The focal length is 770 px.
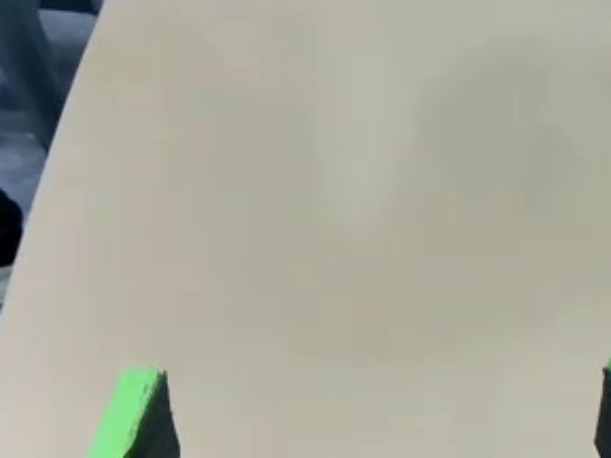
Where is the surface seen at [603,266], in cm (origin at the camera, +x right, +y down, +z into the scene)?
(14.6, 2.0, 36.0)

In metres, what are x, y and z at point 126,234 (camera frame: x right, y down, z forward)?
(-0.091, 0.003, 0.384)

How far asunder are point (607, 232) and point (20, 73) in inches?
46.63

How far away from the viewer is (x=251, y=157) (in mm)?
403

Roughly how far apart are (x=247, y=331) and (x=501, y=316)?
118 millimetres

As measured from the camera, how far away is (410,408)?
332 mm

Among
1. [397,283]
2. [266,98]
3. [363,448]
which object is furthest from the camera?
[266,98]

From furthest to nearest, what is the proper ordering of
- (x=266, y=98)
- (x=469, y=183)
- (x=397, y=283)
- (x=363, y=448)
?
(x=266, y=98) > (x=469, y=183) > (x=397, y=283) > (x=363, y=448)

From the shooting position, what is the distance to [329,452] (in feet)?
1.066

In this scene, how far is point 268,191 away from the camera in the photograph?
392 millimetres

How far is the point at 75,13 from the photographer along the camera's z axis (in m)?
1.639

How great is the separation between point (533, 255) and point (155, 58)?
9.57 inches

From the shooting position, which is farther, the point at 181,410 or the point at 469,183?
the point at 469,183

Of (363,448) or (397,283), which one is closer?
(363,448)

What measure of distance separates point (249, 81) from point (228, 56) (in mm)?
24

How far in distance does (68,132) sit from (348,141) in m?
0.158

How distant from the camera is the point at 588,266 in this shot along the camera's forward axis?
0.361 metres

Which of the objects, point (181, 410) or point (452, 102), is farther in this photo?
point (452, 102)

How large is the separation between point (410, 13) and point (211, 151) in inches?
5.91

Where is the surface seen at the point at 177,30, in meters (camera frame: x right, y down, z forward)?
(-0.079, -0.119, 0.454)

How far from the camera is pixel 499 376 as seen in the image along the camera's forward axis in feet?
1.104

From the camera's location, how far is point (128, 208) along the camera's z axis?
392 millimetres

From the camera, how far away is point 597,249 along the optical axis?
365 millimetres
